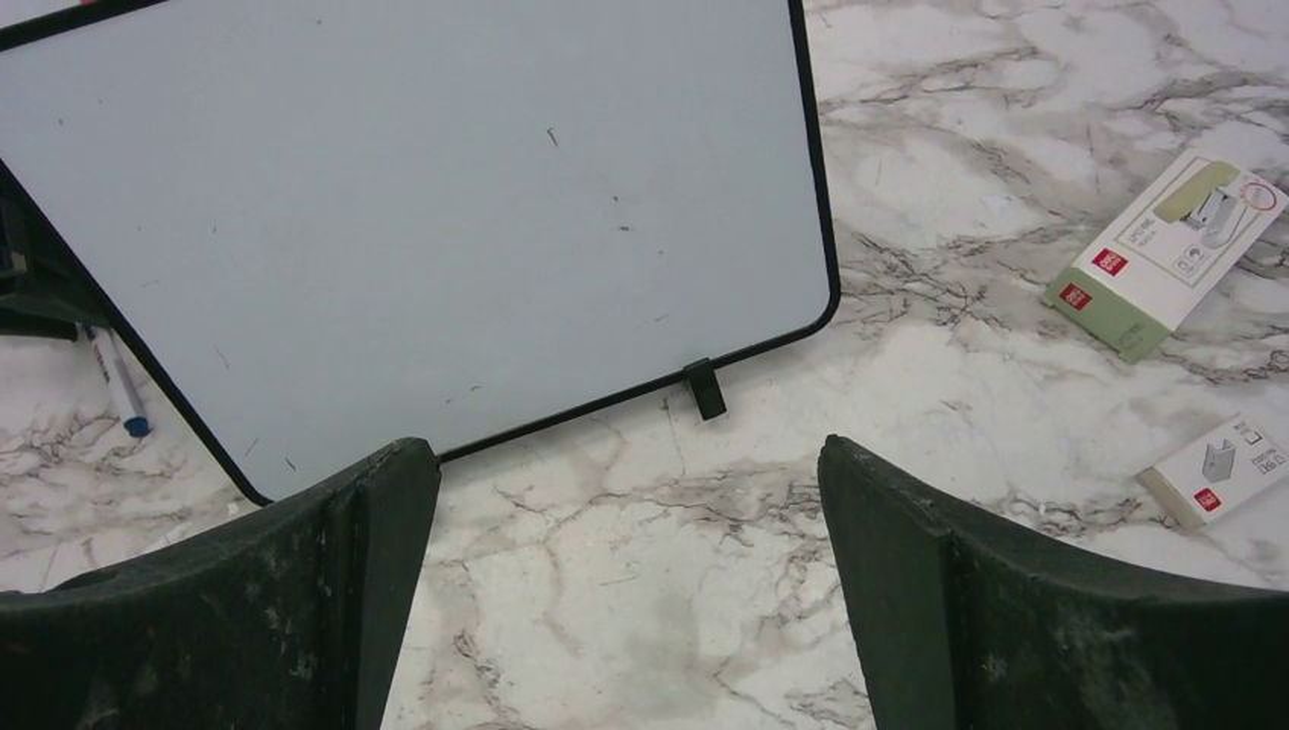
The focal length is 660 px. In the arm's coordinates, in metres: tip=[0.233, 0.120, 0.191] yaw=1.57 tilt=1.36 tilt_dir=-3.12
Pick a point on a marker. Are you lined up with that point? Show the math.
Marker: at (114, 371)
Where the gripper would land, going straight down: (677, 589)
Offset right in the picture ~ -0.328 m
Offset up in the picture ~ 0.126 m
Picture right, in the arm's axes = (cos(yaw), sin(yaw)) = (cos(1.57), sin(1.57)) = (0.001, 1.000)
Picture up, in the arm's axes = (-sin(yaw), cos(yaw)) = (-1.000, 0.001)
Move = offset right * picture right + offset up * picture up = -0.328 * (0.001, 1.000) + 0.126 * (-1.000, 0.001) = (-0.126, -0.328) m
Goal = tip + move = (0.233, 0.120) + (-0.126, -0.328) = (0.107, -0.208) m
Distance to move = sqrt((-0.126)**2 + (-0.328)**2) = 0.351 m
Lined up (within 0.02 m)? 0.351 >= 0.02, so no
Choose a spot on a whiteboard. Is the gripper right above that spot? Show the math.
Whiteboard: at (423, 213)
Where the gripper would land, going straight down: (677, 589)
Offset right in the picture ~ -0.091 m
Offset up in the picture ~ 0.126 m
Picture right, in the arm's axes = (cos(yaw), sin(yaw)) = (cos(1.57), sin(1.57)) = (0.001, 1.000)
Picture up, in the arm's axes = (-sin(yaw), cos(yaw)) = (-1.000, 0.001)
Move = offset right * picture right + offset up * picture up = -0.091 * (0.001, 1.000) + 0.126 * (-1.000, 0.001) = (-0.126, -0.091) m
Goal = tip + move = (0.233, 0.120) + (-0.126, -0.091) = (0.107, 0.029) m
Distance to move = sqrt((-0.126)**2 + (-0.091)**2) = 0.155 m
Lined up (within 0.02 m)? 0.155 >= 0.02, so no
